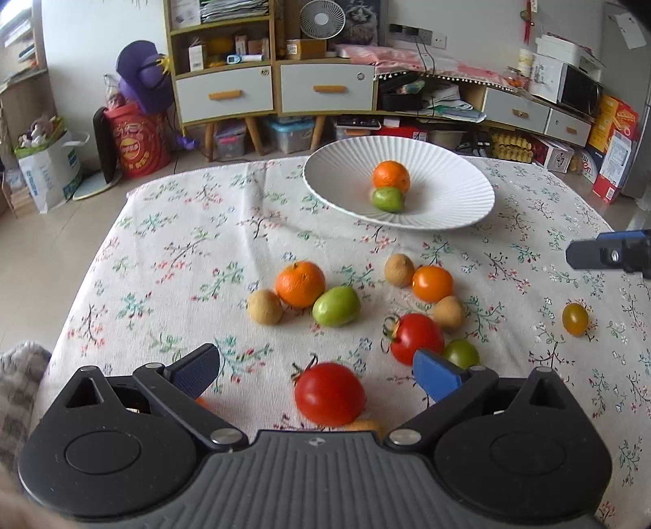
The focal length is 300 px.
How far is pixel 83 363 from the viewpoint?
19.0 centimetres

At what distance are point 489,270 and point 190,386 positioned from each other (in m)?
0.273

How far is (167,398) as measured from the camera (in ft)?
0.240

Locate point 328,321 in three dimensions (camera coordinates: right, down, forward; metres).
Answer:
(0.009, 0.030, 0.213)

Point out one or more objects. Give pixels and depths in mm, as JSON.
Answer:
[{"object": "yellow cherry tomato", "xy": [575, 318], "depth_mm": 201}, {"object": "green fruit", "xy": [387, 200], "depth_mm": 298}, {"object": "white ribbed plate", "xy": [448, 220], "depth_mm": 262}, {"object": "orange tomato", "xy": [432, 283], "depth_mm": 224}]

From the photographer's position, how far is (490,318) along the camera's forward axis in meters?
0.223

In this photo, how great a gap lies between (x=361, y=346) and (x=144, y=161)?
4.239ft

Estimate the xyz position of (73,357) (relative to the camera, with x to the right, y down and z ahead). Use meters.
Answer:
(-0.210, 0.068, 0.193)

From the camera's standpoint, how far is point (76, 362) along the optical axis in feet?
0.621

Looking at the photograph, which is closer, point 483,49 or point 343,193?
point 343,193

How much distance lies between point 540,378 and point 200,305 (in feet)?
0.769

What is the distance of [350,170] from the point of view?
0.350 m

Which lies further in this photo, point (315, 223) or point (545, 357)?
point (315, 223)

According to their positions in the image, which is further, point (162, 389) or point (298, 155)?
point (298, 155)

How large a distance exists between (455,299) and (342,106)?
3.575ft

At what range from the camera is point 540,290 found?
0.247m

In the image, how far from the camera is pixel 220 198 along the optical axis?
0.349 m

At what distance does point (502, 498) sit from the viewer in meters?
0.036
